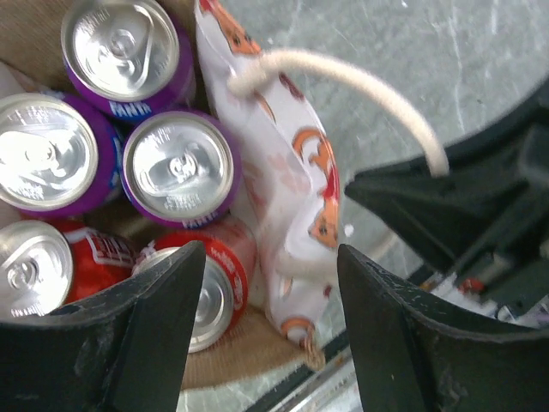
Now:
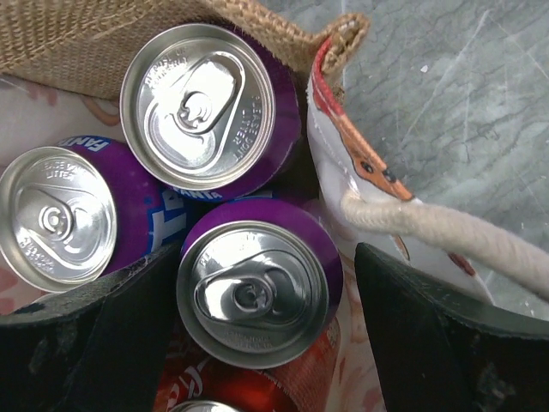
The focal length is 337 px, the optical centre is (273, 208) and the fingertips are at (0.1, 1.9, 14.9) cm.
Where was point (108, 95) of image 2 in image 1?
[29, 65]
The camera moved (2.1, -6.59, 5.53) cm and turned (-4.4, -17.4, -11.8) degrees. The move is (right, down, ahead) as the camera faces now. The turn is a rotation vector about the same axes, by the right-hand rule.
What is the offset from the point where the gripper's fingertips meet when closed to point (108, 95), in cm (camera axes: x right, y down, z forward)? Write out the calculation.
Match in image 1: (29, 65)
Lens distortion: small
Without the rotation = (29, 65) rotated by (4.4, 17.4, 11.8) degrees = (185, 23)
Parallax in x = 185 − 108 = 77 px
Pixels from centre = 185 − 273 = -88 px
Depth = (focal length × move right − pixels from centre × move ahead) ÷ parallax = (337 × 2.1 − (-88) × 5.53) ÷ 77 = (707.7 − (-486.64)) ÷ 77 = 1194.34 ÷ 77 = 15.5 cm
Right of the camera = (x − centre x) × depth ÷ focal length = (108 − 273) × 15.5 ÷ 337 = -7.6 cm
Down from the camera = (y − centre y) × depth ÷ focal length = (95 − 208) × 15.5 ÷ 337 = -5.2 cm
Offset = (right, down, depth) − fingertips = (-7.6, -5.2, 15.5) − (0.1, 1.9, 14.9) = (-7.7, -7.1, 0.6) cm
Would closing now pinch that exact spot? no
